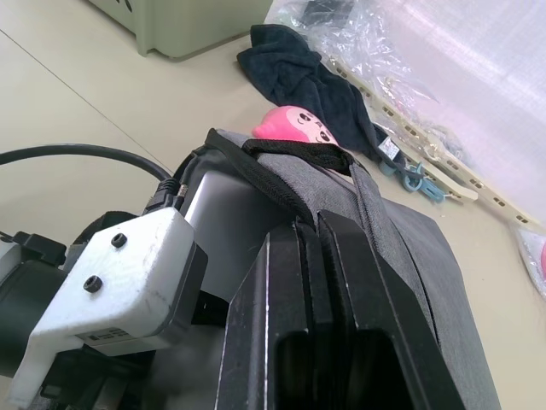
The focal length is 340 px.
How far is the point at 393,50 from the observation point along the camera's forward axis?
0.543 metres

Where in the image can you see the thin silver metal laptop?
(227, 222)

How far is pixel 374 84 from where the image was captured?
1.612 feet

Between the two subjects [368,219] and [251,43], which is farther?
[251,43]

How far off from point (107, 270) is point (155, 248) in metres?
0.018

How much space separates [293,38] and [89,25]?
25.6 centimetres

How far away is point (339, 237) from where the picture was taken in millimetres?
74

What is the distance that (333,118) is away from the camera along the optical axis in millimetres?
460

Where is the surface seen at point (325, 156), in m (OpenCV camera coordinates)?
(0.022, -0.020, 0.142)

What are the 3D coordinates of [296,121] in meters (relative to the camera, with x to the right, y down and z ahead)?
(0.026, -0.088, 0.359)

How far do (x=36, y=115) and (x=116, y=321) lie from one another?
0.276 m

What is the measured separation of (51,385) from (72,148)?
0.491 feet

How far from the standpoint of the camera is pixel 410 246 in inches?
5.36

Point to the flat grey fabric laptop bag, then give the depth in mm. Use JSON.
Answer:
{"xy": [410, 248], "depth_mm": 135}

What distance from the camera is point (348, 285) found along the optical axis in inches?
2.45

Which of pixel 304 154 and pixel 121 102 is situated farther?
pixel 121 102

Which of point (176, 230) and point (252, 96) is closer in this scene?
point (176, 230)

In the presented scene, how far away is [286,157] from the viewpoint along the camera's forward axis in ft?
0.412

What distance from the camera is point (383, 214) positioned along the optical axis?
0.127m

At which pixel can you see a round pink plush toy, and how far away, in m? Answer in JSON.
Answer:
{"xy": [294, 126], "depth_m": 0.355}
